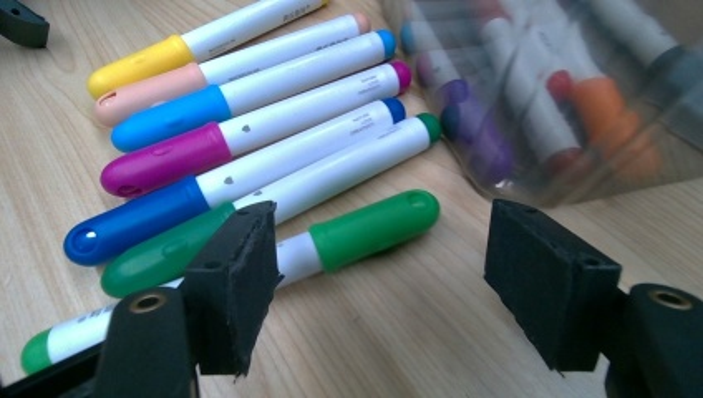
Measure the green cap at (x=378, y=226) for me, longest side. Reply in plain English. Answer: Best guess, 4.5 centimetres.
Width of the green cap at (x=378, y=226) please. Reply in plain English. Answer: roughly 1.5 centimetres
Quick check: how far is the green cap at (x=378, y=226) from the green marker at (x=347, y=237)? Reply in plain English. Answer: Around 1.1 centimetres.
